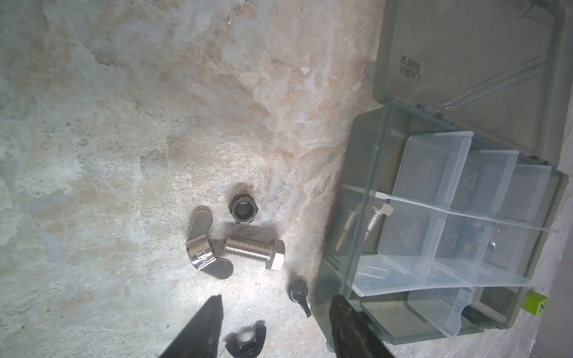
Input: Which side of the silver wing nut at (x=203, y=244) is the midpoint between the black wing nut at (x=298, y=292) and the silver wing nut at (x=203, y=244), left or right?
Output: right
Input: In the camera view, which side of the silver wing nut at (x=203, y=244), right or left, faces toward the gripper?
Output: right
